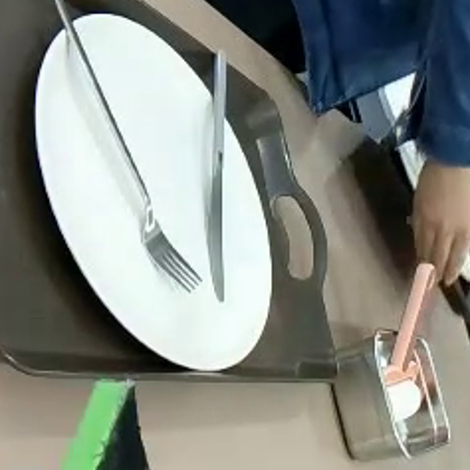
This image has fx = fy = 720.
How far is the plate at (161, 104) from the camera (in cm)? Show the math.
Physical span ≈ 25.0 cm
Opposite edges: (75, 20), (229, 366)
Apparent span = √((229 - 75)² + (366 - 20)²) = 379 px
Depth = focal length × physical span / apparent span = 720 × 25.0 / 379 = 47.5 cm
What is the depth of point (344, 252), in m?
0.82
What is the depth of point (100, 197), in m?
0.41
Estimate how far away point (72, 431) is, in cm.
34.4
